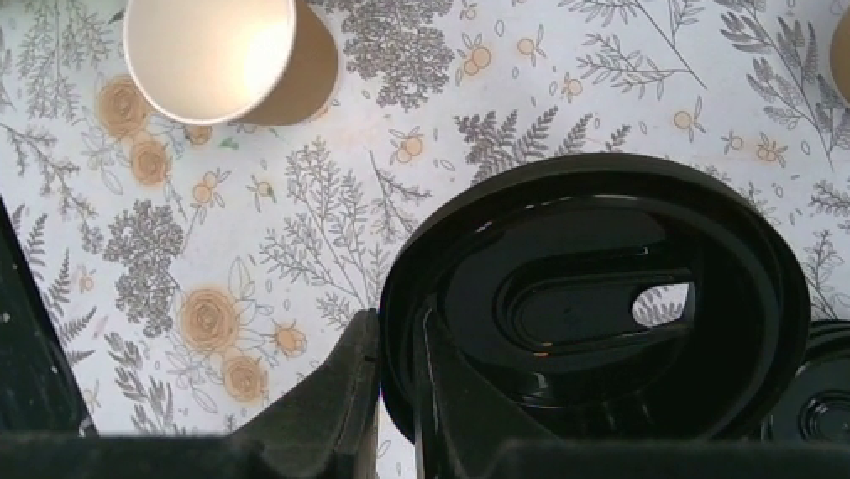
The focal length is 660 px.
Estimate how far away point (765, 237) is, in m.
0.125
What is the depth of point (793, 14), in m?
0.314
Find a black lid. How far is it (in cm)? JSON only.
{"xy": [533, 266], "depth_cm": 14.6}
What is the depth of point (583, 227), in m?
0.138
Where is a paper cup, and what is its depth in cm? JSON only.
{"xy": [224, 44], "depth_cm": 35.0}
